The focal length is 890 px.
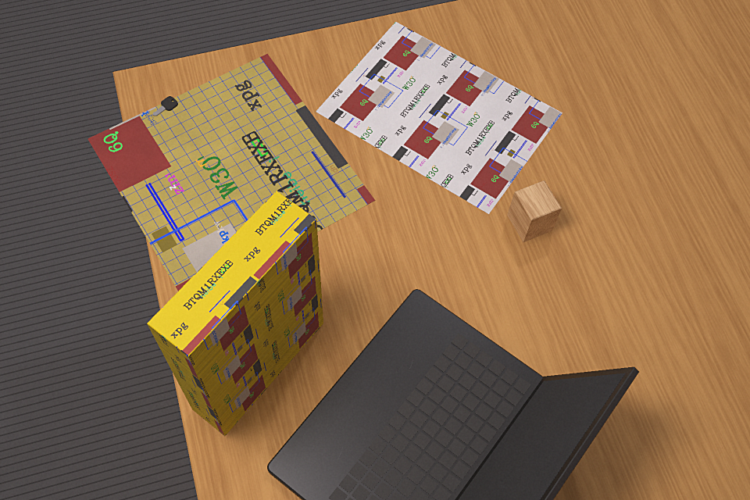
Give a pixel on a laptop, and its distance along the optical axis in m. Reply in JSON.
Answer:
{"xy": [445, 419], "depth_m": 1.092}

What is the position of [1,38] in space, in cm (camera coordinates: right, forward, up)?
(-89.6, 214.7, 50.7)

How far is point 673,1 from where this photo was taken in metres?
1.426

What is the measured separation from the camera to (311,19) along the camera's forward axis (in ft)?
7.216

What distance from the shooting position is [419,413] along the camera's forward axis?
3.589 ft

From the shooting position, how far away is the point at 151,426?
5.667 feet

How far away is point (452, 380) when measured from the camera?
3.660 ft

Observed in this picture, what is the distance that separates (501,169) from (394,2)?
1.089m

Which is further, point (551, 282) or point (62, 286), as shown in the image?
point (62, 286)

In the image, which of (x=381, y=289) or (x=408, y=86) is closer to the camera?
(x=381, y=289)

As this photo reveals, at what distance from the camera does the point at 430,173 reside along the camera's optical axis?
1266mm

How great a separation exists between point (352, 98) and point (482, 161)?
0.707 feet

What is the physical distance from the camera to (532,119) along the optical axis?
1.313 meters

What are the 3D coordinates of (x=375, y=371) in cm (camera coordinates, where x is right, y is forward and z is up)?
(0.0, 111.8, -15.2)

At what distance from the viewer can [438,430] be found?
42.74 inches

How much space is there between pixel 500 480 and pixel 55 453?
1.035 m

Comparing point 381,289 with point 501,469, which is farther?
point 381,289

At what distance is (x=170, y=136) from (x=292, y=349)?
386 mm
